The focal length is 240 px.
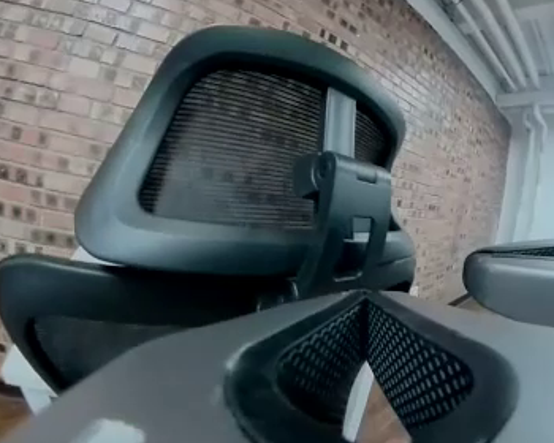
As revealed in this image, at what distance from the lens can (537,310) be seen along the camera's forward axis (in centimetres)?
5.8

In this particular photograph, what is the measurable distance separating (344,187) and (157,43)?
91.8cm

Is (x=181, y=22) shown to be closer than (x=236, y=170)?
No

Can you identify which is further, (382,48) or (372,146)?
(382,48)

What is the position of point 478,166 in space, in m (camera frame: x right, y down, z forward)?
(1.934, -0.488, 1.721)

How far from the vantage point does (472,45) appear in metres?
1.292

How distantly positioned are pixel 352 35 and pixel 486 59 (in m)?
1.886

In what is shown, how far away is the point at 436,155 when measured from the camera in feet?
4.557

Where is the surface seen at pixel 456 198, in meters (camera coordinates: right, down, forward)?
(1.492, -0.151, 1.625)

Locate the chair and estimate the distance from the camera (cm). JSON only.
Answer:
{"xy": [238, 155], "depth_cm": 19.0}

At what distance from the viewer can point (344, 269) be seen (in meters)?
0.178

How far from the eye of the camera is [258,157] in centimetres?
19.1

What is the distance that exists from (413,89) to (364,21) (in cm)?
53.6

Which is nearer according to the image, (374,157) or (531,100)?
(374,157)

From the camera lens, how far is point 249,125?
18.5cm

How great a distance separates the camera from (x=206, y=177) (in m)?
0.190

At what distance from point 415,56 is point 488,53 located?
3.117 feet

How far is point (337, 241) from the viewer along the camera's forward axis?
16.1 centimetres
